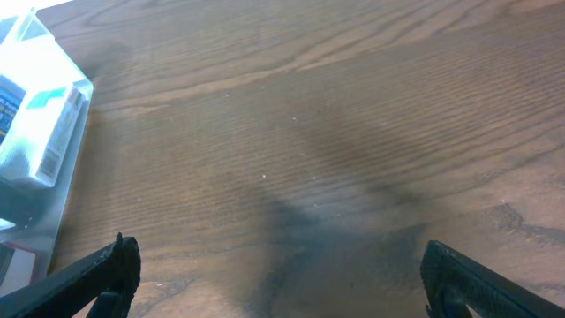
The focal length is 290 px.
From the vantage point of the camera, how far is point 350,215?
0.202 metres

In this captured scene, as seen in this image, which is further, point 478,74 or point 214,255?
point 478,74

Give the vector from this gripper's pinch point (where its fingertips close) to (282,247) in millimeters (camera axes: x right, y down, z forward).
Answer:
(2, 28, 104)

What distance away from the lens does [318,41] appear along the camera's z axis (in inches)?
12.33

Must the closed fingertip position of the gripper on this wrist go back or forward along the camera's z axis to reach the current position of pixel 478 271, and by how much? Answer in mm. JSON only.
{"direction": "back", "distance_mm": 23}

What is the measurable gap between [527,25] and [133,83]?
41.3 centimetres

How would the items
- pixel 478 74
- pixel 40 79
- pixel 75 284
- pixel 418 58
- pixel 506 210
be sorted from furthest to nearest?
1. pixel 40 79
2. pixel 418 58
3. pixel 478 74
4. pixel 506 210
5. pixel 75 284

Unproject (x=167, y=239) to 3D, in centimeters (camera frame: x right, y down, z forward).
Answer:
(-8.6, 6.3, 21.8)

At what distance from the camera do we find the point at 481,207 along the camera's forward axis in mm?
189

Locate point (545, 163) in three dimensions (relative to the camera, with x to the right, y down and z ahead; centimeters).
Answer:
(18.4, 0.4, 19.7)

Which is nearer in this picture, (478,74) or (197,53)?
(478,74)

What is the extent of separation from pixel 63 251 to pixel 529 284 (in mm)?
324

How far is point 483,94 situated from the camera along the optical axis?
0.236 m

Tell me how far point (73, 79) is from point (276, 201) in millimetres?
303

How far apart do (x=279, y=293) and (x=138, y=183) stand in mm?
158

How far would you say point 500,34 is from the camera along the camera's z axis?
0.269 metres

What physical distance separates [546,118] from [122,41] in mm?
473

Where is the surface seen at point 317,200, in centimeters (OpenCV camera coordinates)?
(2.8, 3.2, 21.3)

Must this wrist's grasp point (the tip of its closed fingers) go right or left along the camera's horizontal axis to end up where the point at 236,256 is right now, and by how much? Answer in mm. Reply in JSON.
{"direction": "left", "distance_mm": 31}

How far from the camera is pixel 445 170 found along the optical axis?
0.208 metres

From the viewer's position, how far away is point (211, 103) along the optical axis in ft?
0.954

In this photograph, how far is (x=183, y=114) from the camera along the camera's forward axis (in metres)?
0.290

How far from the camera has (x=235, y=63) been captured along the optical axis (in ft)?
1.049

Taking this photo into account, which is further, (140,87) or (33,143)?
(140,87)

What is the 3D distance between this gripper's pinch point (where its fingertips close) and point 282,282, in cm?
10.3

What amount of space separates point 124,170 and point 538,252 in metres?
0.317

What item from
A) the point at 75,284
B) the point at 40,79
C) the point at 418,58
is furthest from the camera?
the point at 40,79
